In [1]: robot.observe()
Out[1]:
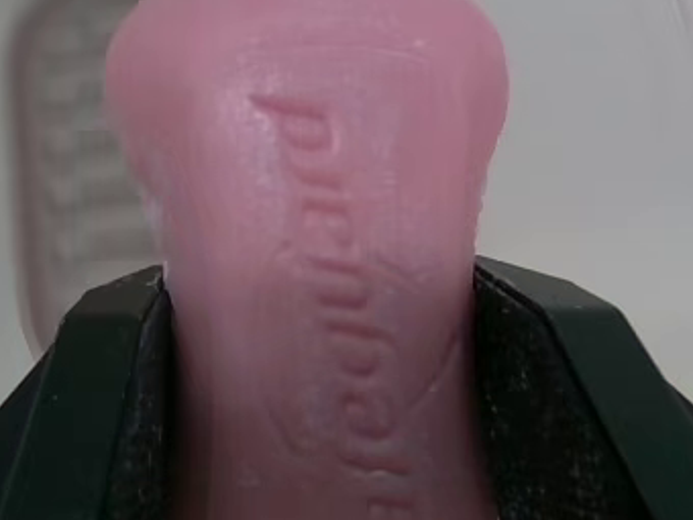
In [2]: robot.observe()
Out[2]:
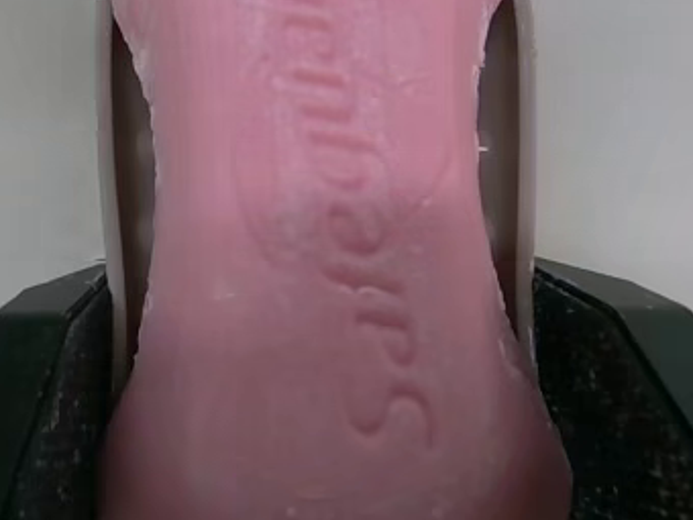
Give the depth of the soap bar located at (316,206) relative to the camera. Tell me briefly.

Looks like 7.6cm.

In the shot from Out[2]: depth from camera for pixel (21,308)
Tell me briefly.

Close to 7.7cm.

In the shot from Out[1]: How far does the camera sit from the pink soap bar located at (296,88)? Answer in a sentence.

I'd estimate 8.1cm.

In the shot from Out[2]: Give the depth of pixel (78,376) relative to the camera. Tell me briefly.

Maybe 7.5cm.

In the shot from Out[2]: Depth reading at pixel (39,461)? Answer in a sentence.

The camera is 6.3cm from pixel (39,461).

